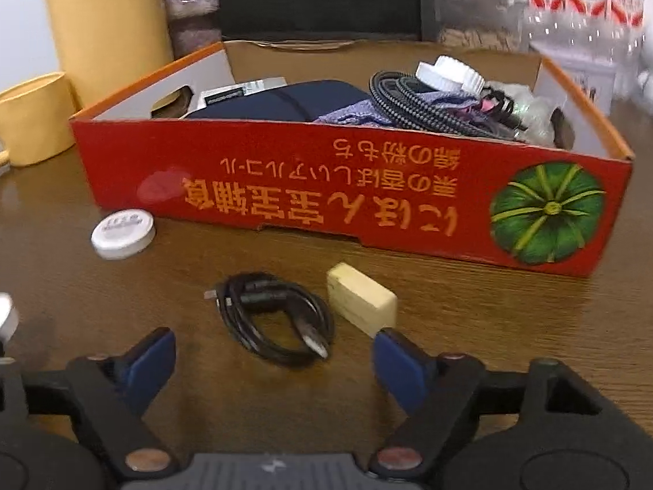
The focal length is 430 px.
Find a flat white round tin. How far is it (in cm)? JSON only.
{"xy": [123, 234], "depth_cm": 24.5}
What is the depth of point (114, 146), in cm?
24.7
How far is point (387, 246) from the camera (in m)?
0.219
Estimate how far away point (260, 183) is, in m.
0.224
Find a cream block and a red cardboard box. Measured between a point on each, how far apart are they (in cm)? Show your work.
Cream block: pixel (359, 300), depth ≈ 16.9 cm
Red cardboard box: pixel (352, 202), depth ≈ 21.0 cm
Offset in the image plane ≈ 4.2 cm
Depth offset = 21.0 − 16.9 = 4.1 cm
Straight-line distance = √(offset in the image plane² + depth offset²) = √(4.2² + 4.1²) = 5.9 cm
